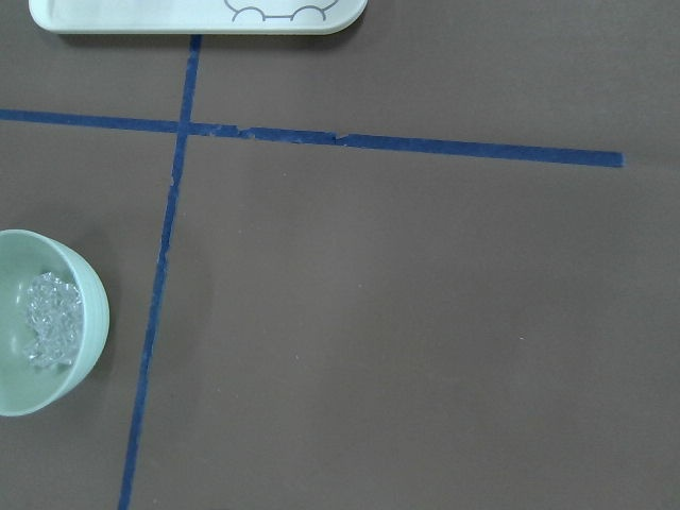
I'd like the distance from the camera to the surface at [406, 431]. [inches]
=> 13.4 in
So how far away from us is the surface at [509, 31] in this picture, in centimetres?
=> 34.2 cm
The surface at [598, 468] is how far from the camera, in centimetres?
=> 30.9 cm
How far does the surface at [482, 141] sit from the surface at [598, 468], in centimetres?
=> 22.5 cm
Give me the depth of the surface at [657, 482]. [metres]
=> 0.300 m
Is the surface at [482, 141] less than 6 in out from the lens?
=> no
